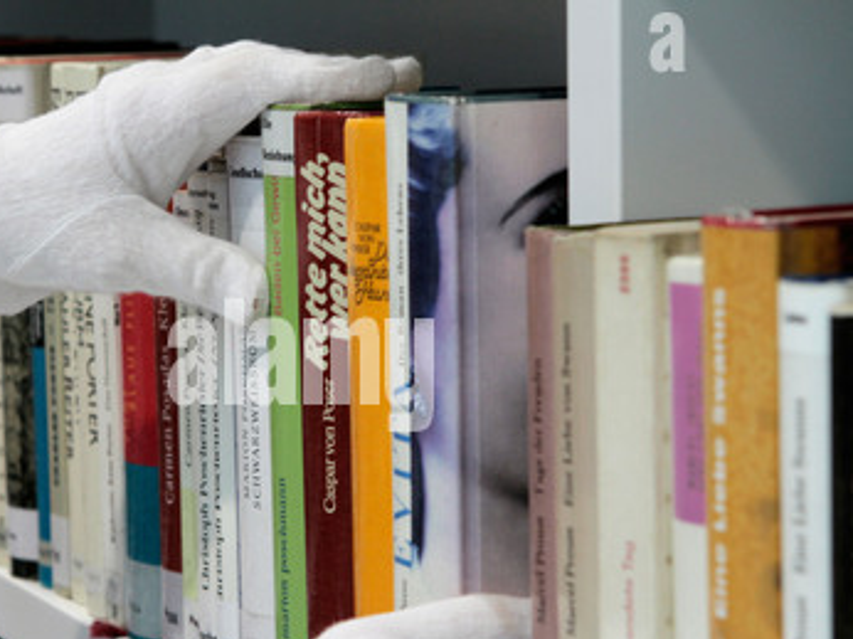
**Question:** What is the true length of the orange book at 371,368, not its size in pixels? Round it.
**Answer:** 7 inches

**Question:** Please determine how far apart the white cotton glove at 99,186 and the white book at 255,418 are. Round it.
**Answer:** 4 inches

**Question:** What is the true length of the red book at 324,366, not its size in pixels? Round it.
**Answer:** 8 inches

